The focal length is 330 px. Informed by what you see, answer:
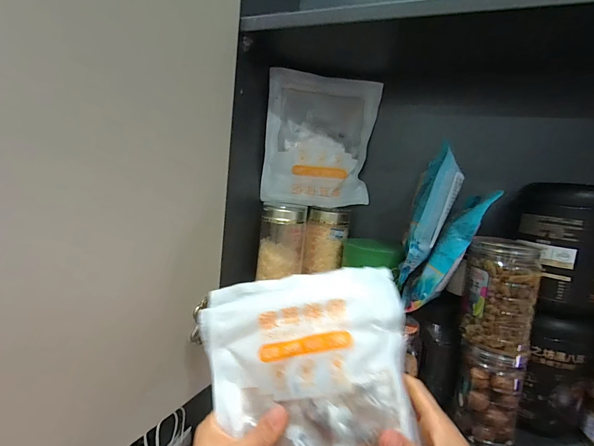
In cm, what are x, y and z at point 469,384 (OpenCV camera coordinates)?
(20.2, 18.9, 38.5)

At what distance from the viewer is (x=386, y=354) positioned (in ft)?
0.908

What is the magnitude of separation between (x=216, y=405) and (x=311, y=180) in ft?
1.108

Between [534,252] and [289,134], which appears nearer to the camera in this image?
[534,252]

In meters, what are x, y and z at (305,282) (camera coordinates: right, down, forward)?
(0.008, 0.059, 0.327)

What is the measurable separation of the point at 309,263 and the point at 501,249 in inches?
10.44

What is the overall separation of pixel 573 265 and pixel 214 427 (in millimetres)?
412

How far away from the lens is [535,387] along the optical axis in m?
0.405

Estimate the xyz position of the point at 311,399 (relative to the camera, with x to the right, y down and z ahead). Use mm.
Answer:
(12, 147, 275)

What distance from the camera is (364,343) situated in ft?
0.919

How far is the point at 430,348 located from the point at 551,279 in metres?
0.166

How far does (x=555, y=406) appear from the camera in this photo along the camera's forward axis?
15.68 inches

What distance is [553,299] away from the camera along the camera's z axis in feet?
1.274

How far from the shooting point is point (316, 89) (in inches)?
21.00

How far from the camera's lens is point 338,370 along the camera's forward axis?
27.1cm

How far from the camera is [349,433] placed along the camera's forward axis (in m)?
0.258

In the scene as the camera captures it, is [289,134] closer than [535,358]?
No

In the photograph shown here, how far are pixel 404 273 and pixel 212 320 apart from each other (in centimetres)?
24.1

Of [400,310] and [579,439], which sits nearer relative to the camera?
[400,310]

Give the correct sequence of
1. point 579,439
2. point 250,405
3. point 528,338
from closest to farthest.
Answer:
point 250,405, point 528,338, point 579,439

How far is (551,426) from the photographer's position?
0.409m

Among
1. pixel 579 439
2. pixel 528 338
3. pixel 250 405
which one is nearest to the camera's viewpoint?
pixel 250 405

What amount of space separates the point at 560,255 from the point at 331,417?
0.322m
